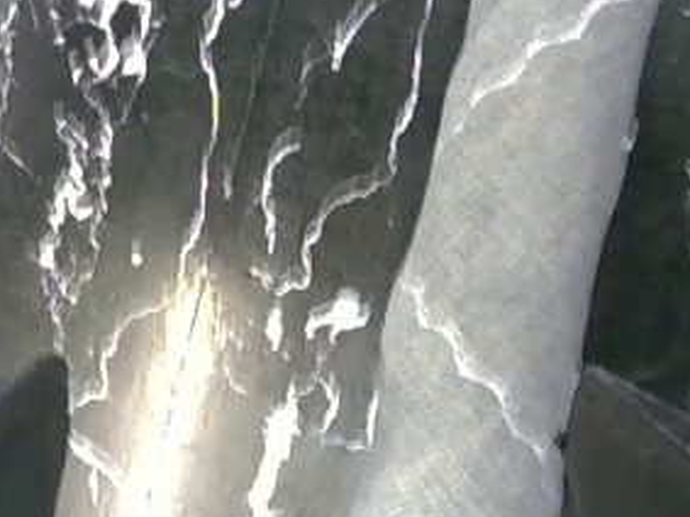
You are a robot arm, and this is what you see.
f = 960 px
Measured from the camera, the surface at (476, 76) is 29.7 cm away.
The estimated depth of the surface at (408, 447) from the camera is 28.4 cm.
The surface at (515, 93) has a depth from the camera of 29.0 cm.
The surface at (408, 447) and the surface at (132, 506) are 12.7 cm apart.
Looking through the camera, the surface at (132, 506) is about 35.6 cm away.
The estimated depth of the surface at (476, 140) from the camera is 29.2 cm.
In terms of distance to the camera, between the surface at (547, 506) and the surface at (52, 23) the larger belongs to the surface at (52, 23).
